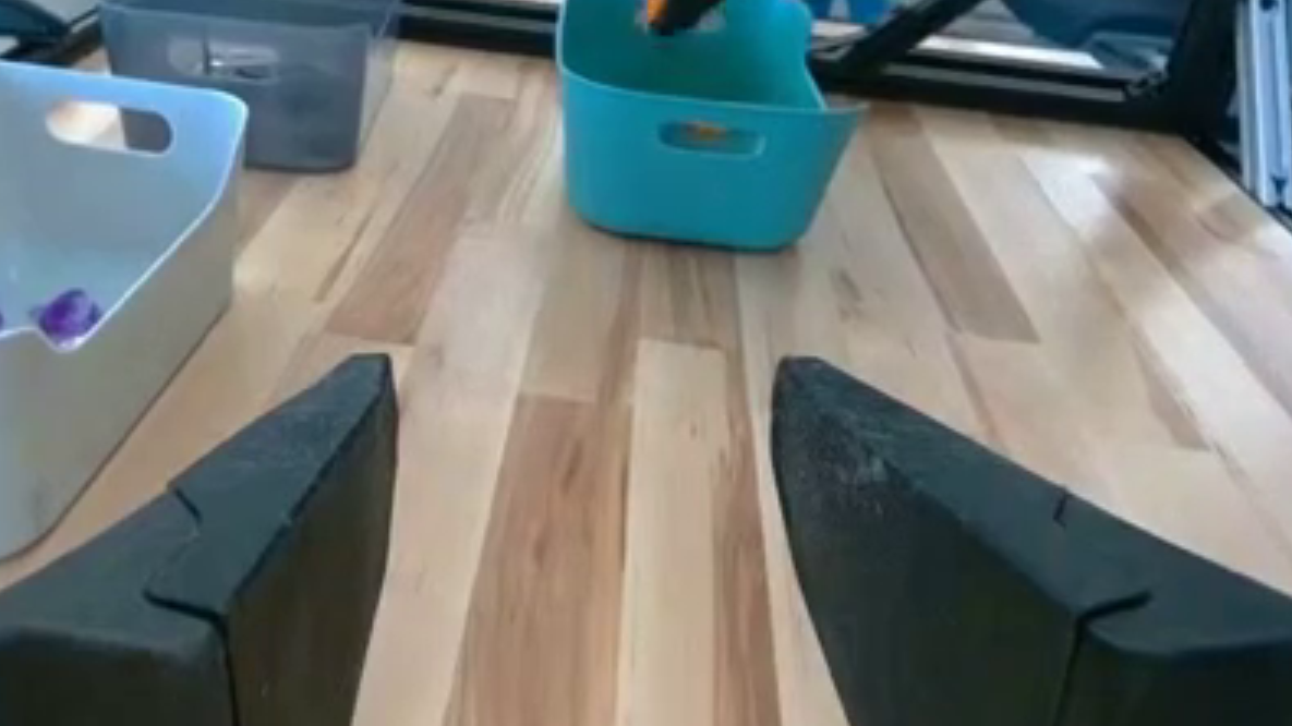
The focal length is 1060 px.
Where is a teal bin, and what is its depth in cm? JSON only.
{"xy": [688, 158], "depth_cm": 48.6}
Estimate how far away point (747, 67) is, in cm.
65.2
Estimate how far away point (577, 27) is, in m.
0.634
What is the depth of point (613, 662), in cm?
29.6
